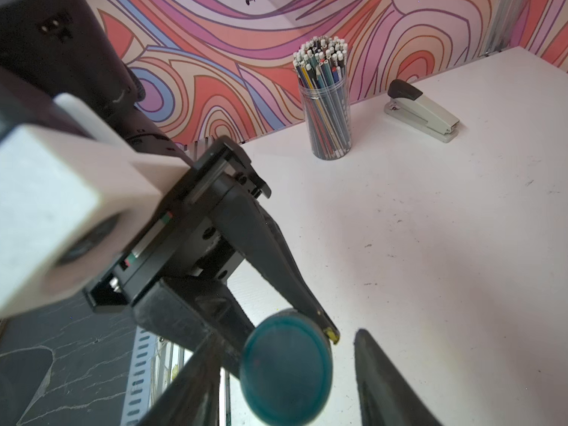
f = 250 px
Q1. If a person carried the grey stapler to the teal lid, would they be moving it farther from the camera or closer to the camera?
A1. Closer.

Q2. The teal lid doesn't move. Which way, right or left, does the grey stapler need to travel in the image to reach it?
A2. Left.

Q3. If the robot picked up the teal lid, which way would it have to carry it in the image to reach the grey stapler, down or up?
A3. Up.

